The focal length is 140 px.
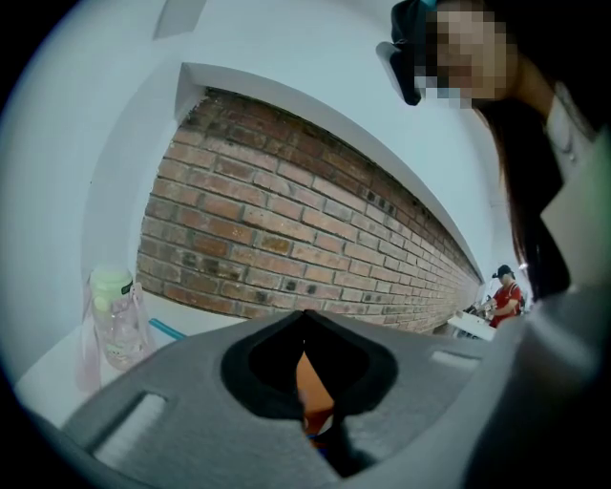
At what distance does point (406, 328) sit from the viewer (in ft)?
2.61

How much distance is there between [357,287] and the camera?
1.887 feet

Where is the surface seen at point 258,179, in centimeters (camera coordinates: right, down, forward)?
(-14.1, -19.0, 39.9)

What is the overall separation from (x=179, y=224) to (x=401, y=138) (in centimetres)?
79.1

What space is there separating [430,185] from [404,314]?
75.9 centimetres

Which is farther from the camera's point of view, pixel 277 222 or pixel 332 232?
pixel 332 232

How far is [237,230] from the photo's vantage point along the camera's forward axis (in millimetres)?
397

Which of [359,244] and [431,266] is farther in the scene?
[431,266]

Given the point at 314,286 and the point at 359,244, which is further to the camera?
the point at 359,244

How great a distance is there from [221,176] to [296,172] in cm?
23.1

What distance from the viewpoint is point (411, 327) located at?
0.83m

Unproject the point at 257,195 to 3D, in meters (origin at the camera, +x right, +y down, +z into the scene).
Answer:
(-0.143, -0.141, 0.406)

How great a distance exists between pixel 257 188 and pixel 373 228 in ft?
1.56

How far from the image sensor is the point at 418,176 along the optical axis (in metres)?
0.45

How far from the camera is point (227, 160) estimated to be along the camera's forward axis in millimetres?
363

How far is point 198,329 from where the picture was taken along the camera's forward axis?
0.30 metres

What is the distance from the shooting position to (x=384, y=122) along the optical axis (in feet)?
1.20
